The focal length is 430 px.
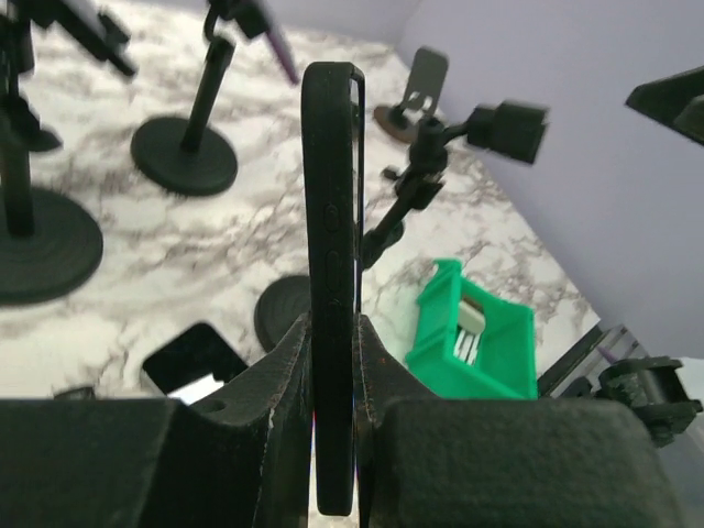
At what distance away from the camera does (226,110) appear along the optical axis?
56.0 centimetres

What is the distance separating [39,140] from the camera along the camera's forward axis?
24.5cm

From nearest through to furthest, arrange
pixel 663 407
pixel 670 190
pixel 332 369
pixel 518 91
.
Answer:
pixel 332 369
pixel 663 407
pixel 670 190
pixel 518 91

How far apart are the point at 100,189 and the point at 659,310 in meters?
0.83

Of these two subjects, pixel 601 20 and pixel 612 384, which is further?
pixel 601 20

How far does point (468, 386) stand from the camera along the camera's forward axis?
0.43 m

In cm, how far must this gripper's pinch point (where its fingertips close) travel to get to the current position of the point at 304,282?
31.3

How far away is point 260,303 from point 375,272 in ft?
0.56

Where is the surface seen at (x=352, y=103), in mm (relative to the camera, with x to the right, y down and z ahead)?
(-1, -37, 97)

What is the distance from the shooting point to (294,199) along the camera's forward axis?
535 millimetres

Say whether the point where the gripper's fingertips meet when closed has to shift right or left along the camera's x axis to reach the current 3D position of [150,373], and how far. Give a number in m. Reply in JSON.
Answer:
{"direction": "left", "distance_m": 0.154}

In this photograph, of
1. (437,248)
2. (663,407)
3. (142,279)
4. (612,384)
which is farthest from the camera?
(437,248)

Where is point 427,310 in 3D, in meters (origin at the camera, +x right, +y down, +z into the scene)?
(0.085, 0.049, 0.515)

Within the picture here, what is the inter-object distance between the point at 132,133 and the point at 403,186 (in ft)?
1.10

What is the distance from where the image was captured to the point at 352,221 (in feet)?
0.35

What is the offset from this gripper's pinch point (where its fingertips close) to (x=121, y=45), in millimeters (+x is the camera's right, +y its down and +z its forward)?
(-123, -143, 87)

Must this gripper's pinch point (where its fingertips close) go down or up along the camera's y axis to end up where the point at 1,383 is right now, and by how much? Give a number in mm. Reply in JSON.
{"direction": "down", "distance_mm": 60}

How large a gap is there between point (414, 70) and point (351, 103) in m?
0.65

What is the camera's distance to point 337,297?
0.11m

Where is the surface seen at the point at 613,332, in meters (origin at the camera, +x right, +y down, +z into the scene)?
(0.453, 0.111, 0.752)

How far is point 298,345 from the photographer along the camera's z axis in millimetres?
110

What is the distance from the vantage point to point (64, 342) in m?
0.33

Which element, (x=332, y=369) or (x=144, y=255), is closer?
(x=332, y=369)

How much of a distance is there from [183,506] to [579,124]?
854mm

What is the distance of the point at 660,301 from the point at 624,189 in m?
0.20

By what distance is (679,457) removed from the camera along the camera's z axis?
25.36 inches

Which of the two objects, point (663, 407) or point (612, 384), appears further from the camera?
point (612, 384)
